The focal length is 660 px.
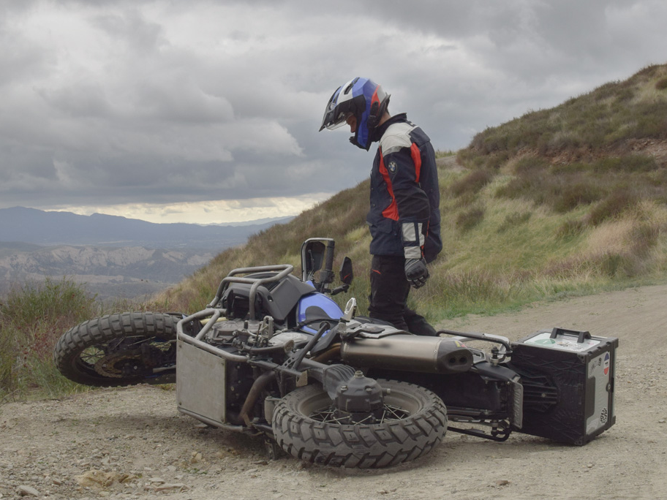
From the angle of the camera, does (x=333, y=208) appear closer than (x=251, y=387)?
No

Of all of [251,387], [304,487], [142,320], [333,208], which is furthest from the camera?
[333,208]

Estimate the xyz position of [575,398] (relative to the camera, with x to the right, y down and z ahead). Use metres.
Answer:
(1.26, 0.77, 3.42)

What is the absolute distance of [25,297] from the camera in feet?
25.6

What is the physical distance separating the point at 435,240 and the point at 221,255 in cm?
2221

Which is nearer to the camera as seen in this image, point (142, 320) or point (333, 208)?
point (142, 320)

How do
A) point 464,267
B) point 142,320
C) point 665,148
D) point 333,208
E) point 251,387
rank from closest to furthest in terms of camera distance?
point 251,387, point 142,320, point 464,267, point 665,148, point 333,208

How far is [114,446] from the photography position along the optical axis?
3.74 metres

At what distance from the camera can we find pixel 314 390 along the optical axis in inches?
130

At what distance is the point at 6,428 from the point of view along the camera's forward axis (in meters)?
4.03

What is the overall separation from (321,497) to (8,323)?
5962mm

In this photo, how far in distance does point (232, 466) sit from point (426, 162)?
2365 mm

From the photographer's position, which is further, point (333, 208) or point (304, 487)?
point (333, 208)

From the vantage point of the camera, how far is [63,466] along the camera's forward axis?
3323 mm

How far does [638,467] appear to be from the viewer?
2710 millimetres

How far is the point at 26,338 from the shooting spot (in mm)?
6829

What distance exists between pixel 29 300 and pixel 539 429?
6.36 metres

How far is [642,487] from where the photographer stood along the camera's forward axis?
238cm

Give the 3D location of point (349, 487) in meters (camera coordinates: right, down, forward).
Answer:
(0.06, 0.97, 2.70)

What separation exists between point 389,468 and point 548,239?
14.8m

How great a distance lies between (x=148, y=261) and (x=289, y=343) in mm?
78081

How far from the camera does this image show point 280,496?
102 inches

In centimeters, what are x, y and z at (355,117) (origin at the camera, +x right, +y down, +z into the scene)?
(16, -95, 471)
